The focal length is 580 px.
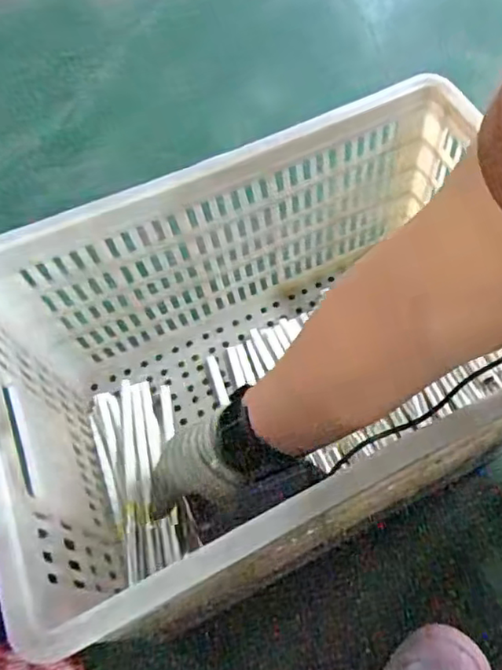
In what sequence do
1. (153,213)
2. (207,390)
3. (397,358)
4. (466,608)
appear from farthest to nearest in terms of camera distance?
1. (207,390)
2. (466,608)
3. (153,213)
4. (397,358)

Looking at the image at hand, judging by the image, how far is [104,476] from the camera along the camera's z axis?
2.037 feet

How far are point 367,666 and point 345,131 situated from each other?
48.8 centimetres

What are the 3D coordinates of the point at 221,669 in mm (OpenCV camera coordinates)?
(-24, 296, 573)

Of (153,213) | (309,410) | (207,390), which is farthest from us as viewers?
(207,390)

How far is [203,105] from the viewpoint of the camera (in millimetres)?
1039

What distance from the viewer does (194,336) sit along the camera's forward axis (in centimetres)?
70.2

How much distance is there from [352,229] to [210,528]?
35.4 centimetres

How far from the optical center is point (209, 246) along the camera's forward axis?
0.582 metres

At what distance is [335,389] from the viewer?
389mm

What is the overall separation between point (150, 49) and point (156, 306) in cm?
52.1

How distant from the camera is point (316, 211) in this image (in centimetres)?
61.9

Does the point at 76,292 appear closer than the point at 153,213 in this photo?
No

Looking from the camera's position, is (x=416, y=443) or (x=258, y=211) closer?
(x=416, y=443)

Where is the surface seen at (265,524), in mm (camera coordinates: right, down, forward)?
(10, 112, 368)

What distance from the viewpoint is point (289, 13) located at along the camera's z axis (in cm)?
101.4

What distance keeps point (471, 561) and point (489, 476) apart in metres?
0.084

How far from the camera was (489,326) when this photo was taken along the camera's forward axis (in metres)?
0.318

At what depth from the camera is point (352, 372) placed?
37.4 centimetres

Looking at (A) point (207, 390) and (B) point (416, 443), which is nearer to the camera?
(B) point (416, 443)

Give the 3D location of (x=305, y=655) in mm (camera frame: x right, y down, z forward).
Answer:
(53, 291, 577)

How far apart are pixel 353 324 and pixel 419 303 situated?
0.147 ft

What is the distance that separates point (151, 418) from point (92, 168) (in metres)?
0.484
